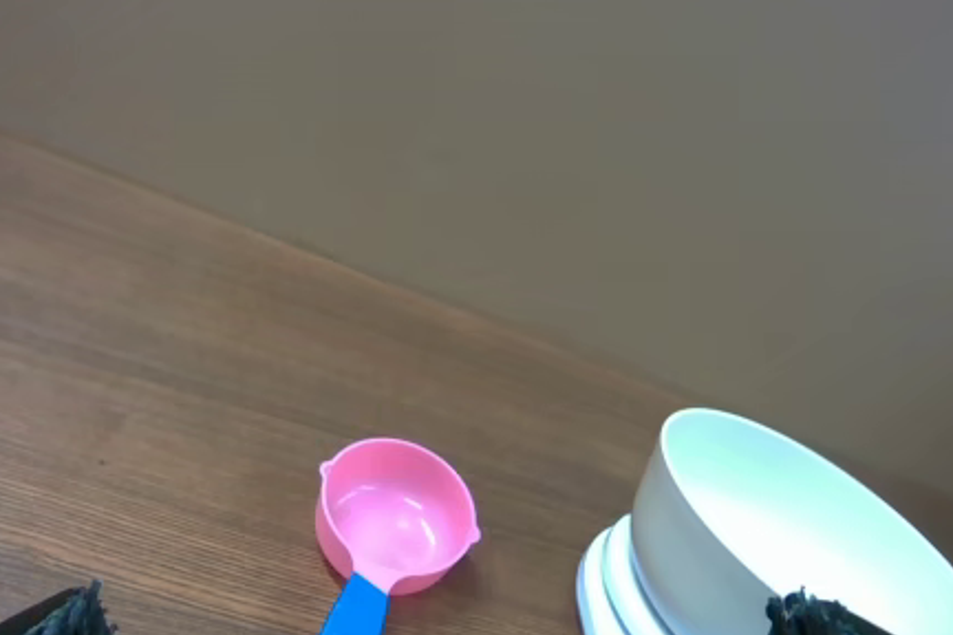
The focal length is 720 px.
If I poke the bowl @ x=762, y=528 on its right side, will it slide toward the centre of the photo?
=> Yes
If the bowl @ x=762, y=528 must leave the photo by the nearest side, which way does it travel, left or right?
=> Right
